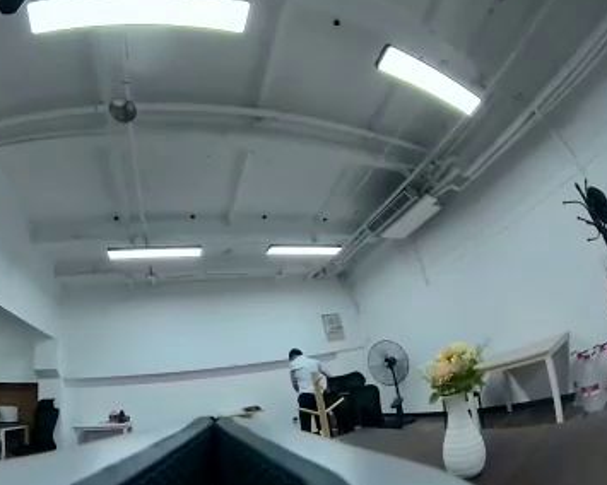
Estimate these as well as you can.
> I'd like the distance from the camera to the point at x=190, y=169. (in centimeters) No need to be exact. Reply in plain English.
Looks like 276 cm.
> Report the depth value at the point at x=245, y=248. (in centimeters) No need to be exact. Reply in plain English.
About 418 cm from the camera.
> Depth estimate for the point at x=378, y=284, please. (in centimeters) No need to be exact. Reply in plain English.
Looks like 489 cm.
